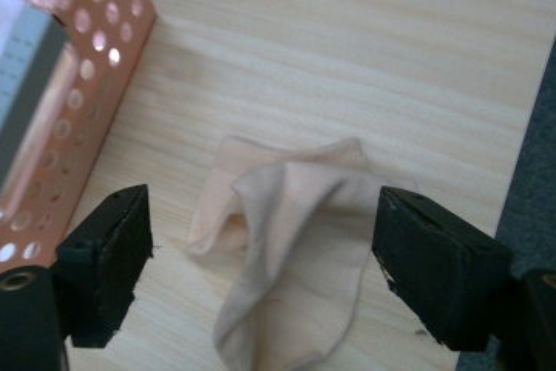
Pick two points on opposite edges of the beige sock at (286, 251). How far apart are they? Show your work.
Actual span ≈ 9.0 cm
Endpoints: (194, 209), (360, 286)
Span in the image = √((360 - 194)² + (286 - 209)²) = 183 px
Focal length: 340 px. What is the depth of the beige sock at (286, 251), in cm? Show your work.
Depth = focal length · actual span / span in the image = 340 · 9.0 / 183 = 16.7 cm
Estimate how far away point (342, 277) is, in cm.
16.3
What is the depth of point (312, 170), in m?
0.158
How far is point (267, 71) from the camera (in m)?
0.185
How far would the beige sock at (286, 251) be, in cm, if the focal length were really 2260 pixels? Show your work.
Depth = focal length · actual span / span in the image = 2260 · 9.0 / 183 = 111.1 cm
